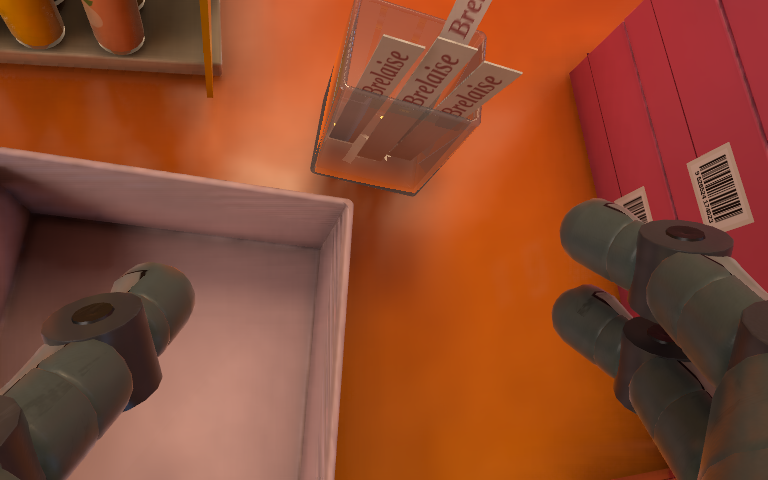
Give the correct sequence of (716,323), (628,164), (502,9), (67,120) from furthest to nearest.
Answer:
(502,9) → (628,164) → (67,120) → (716,323)

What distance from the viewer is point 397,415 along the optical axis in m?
0.260

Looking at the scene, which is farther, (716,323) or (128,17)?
(128,17)

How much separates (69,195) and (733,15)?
307 millimetres

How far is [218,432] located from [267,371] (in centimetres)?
3.3

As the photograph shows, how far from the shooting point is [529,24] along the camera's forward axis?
36.1cm

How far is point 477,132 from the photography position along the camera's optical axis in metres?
0.323

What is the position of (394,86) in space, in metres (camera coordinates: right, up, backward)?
(0.004, 0.060, -0.201)

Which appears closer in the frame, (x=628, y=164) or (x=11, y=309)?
(x=11, y=309)

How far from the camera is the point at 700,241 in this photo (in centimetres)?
9.6

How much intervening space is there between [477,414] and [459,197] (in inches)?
4.79

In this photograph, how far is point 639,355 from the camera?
106 millimetres

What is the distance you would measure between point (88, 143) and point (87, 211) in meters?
0.045

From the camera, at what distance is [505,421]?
27.5 centimetres

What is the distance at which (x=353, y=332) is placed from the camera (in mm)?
266

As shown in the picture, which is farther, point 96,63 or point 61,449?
point 96,63

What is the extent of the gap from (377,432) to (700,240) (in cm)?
19.5

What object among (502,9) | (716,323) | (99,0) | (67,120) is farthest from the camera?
(502,9)

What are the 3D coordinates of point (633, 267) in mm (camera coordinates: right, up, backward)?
(50, -5, -104)

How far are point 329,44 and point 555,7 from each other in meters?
0.175

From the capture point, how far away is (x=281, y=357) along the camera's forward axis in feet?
0.820

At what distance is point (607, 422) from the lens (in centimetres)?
29.1

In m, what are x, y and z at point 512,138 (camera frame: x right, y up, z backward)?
(0.082, 0.064, -0.329)
